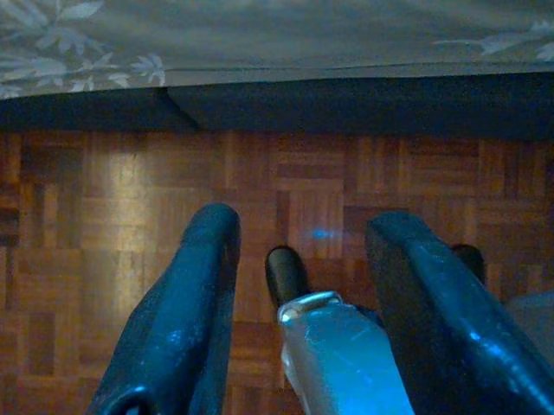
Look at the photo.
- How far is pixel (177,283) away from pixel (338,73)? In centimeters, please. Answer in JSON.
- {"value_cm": 35.1}
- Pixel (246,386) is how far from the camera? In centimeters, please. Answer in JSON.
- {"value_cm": 66.5}
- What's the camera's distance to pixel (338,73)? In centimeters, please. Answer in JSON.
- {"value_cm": 36.7}
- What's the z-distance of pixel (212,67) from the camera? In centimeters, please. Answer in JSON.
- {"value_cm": 35.7}
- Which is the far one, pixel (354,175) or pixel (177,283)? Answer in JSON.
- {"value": "pixel (354,175)"}
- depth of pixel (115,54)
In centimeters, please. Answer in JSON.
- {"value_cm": 33.6}
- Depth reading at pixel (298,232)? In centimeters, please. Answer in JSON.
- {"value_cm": 67.3}
